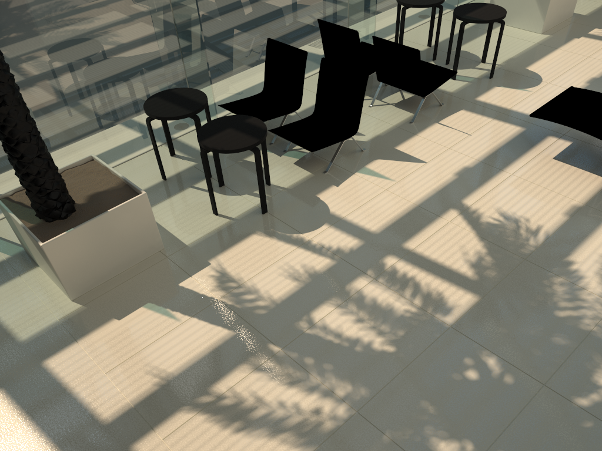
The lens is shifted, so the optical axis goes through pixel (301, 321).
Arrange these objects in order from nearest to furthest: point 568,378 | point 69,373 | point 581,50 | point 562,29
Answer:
point 568,378 < point 69,373 < point 581,50 < point 562,29

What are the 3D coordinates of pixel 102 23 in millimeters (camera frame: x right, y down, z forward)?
(-2008, -3009, 5187)

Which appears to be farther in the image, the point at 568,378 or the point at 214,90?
the point at 214,90

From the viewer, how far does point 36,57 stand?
4936 millimetres

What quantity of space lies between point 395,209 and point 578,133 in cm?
269

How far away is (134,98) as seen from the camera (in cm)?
583

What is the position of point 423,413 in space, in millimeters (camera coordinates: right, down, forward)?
(875, 664, 3661)

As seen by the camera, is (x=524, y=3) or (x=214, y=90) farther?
(x=524, y=3)

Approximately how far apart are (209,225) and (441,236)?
231 centimetres

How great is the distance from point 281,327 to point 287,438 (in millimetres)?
1033

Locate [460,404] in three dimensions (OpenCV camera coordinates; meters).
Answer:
(1.15, 0.61, 3.69)

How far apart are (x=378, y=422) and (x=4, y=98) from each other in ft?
11.6

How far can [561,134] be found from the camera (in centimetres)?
608

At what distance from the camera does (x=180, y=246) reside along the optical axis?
5049 mm

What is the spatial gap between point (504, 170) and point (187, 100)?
11.6 ft

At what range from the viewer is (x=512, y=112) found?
6.49 m

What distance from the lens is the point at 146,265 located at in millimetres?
4882

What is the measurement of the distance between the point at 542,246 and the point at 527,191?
89 centimetres

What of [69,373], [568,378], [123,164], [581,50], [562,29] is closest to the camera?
[568,378]

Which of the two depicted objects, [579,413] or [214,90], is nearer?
[579,413]

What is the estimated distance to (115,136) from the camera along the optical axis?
233 inches

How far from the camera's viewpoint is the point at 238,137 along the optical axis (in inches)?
192

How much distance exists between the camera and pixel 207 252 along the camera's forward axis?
195 inches
